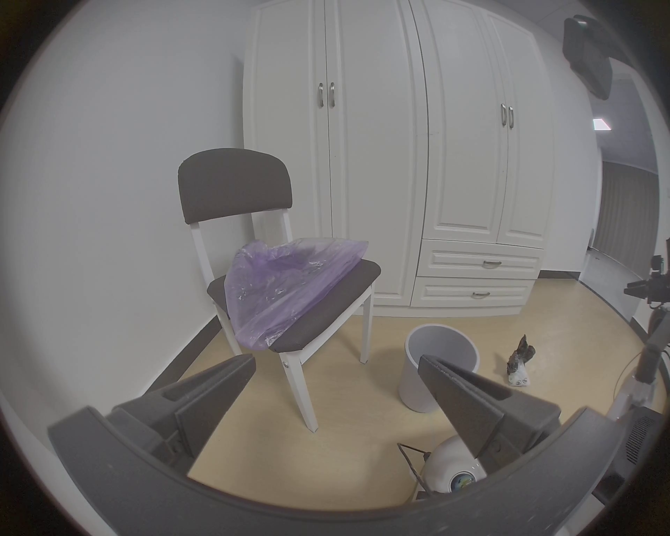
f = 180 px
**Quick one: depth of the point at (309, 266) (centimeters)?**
42.9

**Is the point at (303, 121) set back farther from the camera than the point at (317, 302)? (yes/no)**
yes

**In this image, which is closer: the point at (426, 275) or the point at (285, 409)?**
point at (285, 409)

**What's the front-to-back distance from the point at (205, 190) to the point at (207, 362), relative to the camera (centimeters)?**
26.2

